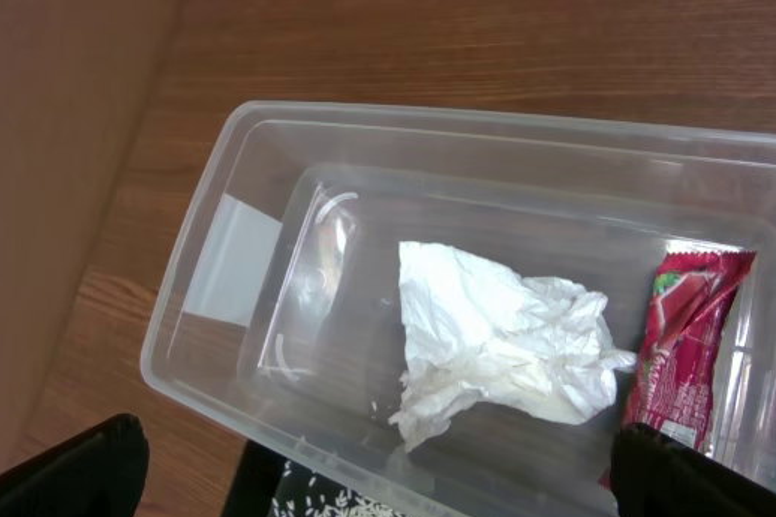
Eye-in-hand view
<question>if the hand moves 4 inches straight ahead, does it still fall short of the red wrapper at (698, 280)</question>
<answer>yes</answer>
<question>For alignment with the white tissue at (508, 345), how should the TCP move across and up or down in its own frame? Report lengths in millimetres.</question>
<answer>71 millimetres to the right and 85 millimetres down</answer>
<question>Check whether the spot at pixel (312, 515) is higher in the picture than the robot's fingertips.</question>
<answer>no</answer>
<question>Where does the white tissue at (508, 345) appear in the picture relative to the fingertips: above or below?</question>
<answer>above</answer>
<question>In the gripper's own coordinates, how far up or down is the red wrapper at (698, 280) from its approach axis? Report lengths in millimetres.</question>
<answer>44 millimetres down</answer>
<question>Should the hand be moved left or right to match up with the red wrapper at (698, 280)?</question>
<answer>right</answer>
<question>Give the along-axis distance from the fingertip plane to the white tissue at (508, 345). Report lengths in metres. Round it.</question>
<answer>about 0.15 metres</answer>
